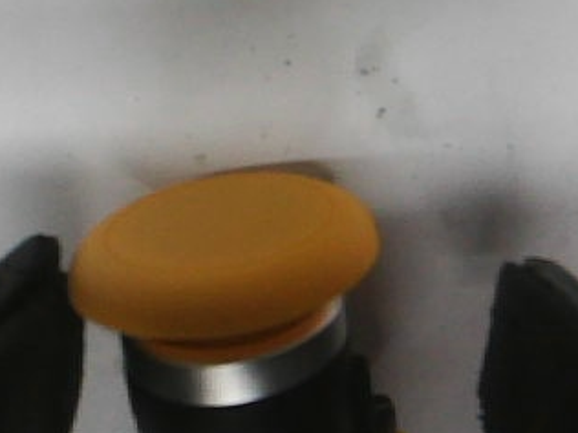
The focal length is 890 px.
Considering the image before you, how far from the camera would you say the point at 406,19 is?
0.124m

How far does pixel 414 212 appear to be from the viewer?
0.133 metres

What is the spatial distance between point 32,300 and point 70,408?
0.019 meters

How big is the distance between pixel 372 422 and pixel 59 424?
0.132 feet

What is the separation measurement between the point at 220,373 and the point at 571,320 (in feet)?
0.130

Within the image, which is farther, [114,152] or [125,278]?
[114,152]

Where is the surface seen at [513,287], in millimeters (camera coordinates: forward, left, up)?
(113, -28, -9)

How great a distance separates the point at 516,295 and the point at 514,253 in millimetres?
25

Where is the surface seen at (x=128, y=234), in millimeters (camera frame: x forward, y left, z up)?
(109, 19, -2)

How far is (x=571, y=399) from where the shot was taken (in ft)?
0.326

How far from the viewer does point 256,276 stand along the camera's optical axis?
102 mm

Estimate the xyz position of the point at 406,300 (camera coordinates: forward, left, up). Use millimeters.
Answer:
(137, -18, -12)

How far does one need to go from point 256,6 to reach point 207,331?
1.83 inches

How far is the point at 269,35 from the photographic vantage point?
0.123 m

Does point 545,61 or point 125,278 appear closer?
point 125,278

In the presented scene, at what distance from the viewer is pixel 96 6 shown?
12.0 centimetres

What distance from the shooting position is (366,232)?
4.68 inches

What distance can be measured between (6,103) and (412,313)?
0.217ft

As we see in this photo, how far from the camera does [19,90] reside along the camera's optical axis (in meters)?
0.122

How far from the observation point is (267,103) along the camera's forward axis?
12.6 centimetres
